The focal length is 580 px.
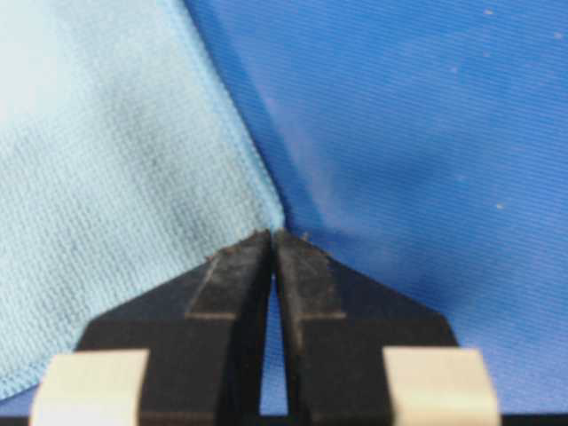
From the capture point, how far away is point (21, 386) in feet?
0.510

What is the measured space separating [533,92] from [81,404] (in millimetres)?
156

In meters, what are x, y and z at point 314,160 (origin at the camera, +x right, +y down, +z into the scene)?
(0.010, -0.018, 0.170)

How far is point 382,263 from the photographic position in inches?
6.57

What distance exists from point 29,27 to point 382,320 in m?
0.136

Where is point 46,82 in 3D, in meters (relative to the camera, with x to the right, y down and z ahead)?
(-0.066, -0.039, 0.163)

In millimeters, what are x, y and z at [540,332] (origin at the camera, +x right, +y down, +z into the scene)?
(74, 32, 164)

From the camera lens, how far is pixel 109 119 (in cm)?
16.3

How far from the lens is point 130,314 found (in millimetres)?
87

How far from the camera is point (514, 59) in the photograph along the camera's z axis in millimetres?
173

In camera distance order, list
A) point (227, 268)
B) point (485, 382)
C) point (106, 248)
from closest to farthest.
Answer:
point (485, 382) < point (227, 268) < point (106, 248)

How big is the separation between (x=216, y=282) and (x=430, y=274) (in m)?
0.083

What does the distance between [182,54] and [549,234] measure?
0.120 meters

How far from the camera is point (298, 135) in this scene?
17.1cm

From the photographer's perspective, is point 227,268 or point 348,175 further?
point 348,175

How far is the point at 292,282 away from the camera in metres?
0.108

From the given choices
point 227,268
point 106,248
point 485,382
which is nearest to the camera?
point 485,382

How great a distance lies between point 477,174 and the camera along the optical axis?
0.172 metres

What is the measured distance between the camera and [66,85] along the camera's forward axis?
0.163m

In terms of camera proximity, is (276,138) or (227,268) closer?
(227,268)

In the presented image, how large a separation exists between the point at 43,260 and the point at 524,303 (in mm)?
137

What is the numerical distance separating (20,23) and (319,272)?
0.117 meters
